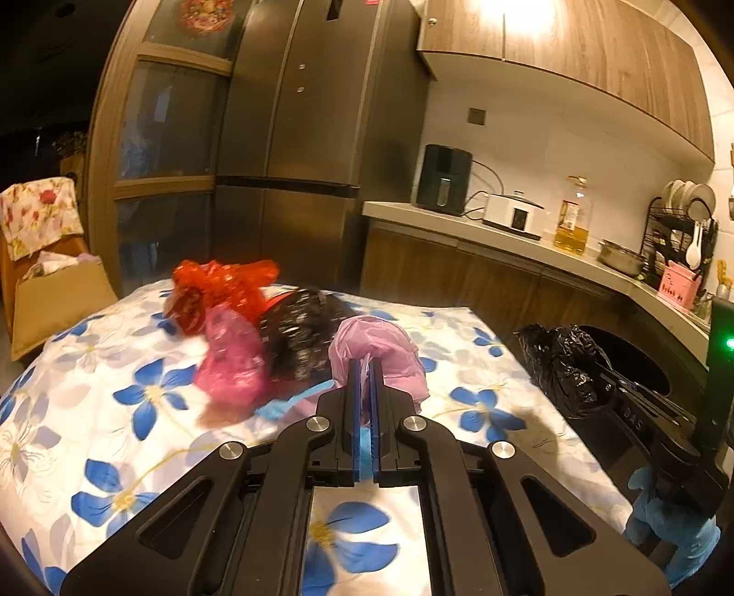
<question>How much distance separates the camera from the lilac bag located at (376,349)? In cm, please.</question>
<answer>13.8 centimeters</answer>
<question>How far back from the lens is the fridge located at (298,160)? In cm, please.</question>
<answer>87.9 centimeters</answer>
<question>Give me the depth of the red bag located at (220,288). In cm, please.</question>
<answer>29.0 centimeters</answer>
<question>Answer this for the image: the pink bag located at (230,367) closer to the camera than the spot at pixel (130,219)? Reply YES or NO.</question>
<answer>YES</answer>
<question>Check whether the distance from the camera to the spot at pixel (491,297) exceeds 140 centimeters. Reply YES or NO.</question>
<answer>NO</answer>
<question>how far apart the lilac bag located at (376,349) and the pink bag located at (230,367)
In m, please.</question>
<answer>0.151 meters</answer>
